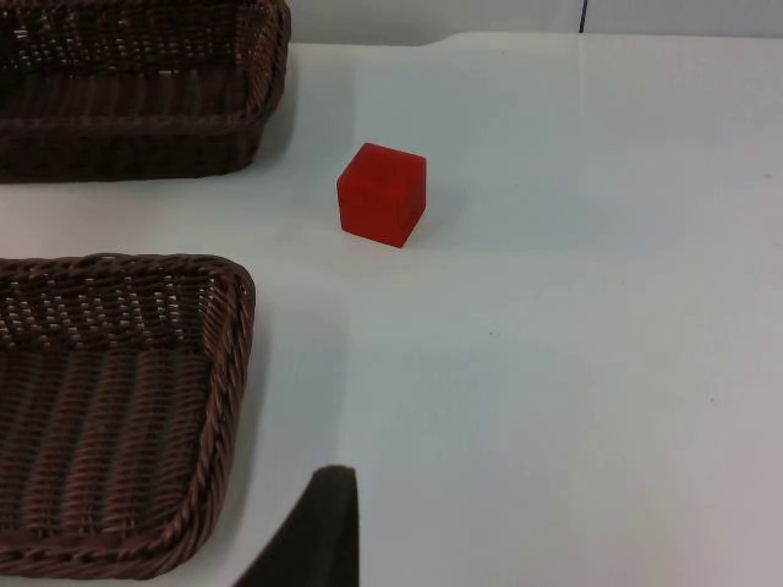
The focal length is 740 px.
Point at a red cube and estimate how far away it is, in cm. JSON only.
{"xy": [382, 186], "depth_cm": 51.3}
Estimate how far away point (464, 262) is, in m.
0.528
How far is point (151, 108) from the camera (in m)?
0.636
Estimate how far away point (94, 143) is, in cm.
55.2
